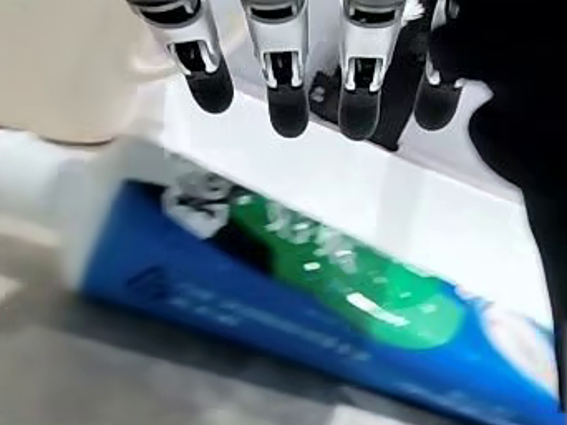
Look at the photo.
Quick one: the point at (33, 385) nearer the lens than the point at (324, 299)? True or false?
true

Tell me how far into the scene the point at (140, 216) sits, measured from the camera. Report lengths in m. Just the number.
0.159

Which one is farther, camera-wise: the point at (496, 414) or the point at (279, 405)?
point at (496, 414)

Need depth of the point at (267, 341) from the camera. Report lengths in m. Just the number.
0.157

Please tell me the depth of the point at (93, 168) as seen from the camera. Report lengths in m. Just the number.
0.162

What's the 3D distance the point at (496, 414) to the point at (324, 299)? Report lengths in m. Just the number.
0.081

